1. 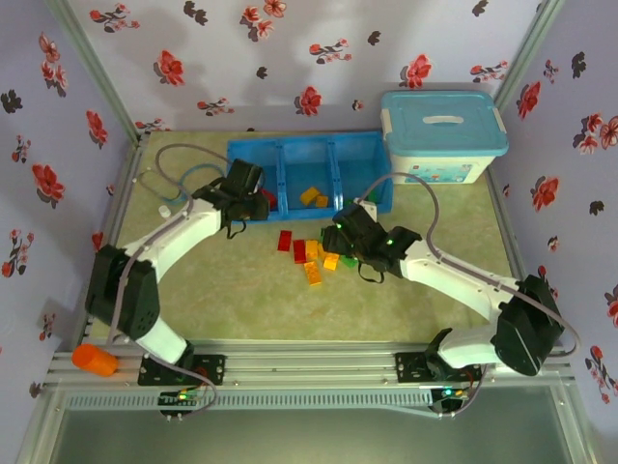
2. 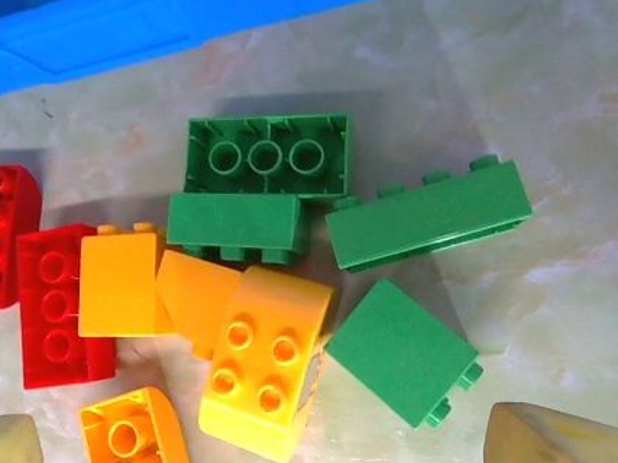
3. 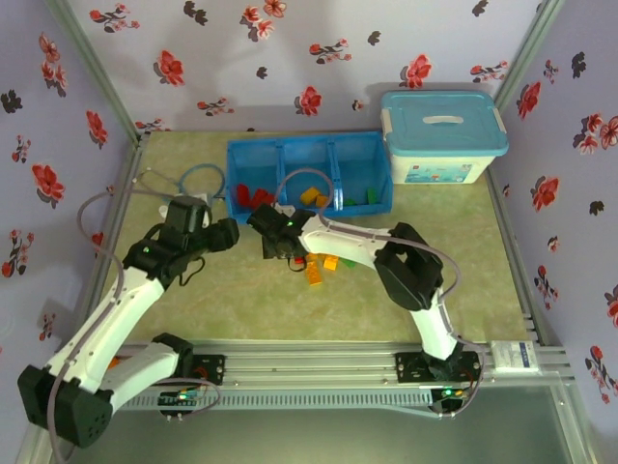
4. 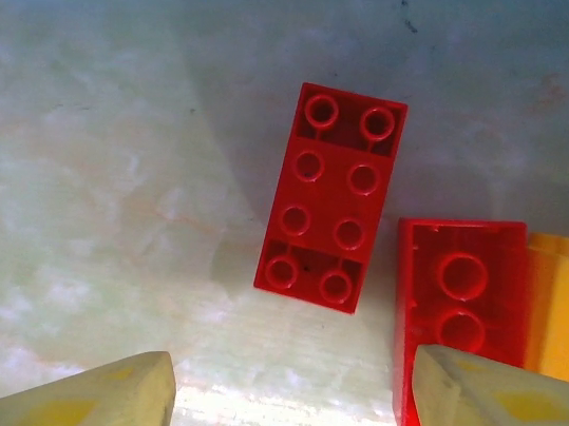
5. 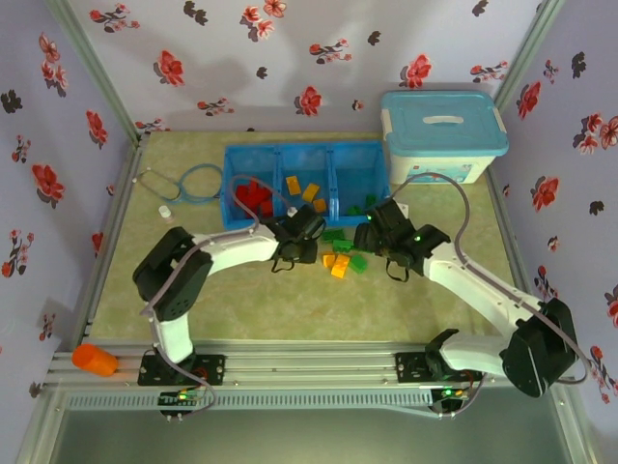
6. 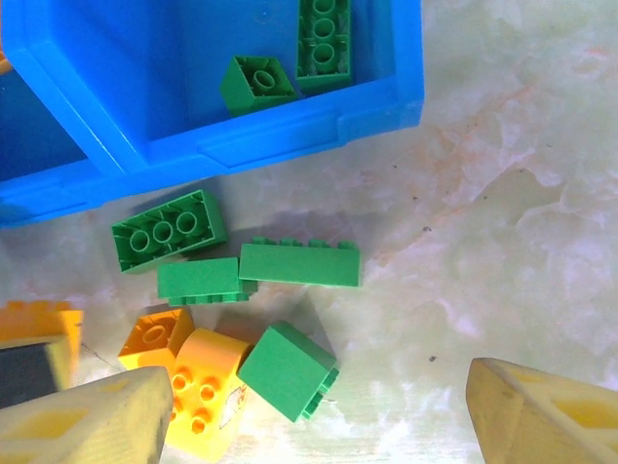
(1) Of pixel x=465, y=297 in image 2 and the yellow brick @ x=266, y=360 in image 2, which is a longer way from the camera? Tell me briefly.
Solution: Probably pixel x=465, y=297 in image 2.
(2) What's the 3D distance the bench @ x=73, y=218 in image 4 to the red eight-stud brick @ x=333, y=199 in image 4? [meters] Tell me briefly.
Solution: Straight line: 0.098 m.
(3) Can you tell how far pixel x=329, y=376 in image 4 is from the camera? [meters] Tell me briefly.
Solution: Depth: 0.142 m.
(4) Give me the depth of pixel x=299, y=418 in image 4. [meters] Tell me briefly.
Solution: Roughly 0.144 m.
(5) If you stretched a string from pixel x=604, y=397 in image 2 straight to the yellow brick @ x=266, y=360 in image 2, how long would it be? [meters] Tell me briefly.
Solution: Around 0.116 m.
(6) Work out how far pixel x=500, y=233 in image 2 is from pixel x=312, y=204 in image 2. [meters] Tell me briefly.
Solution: That's roughly 0.069 m.
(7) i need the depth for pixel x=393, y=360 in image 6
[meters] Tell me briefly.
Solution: Looks like 0.211 m.
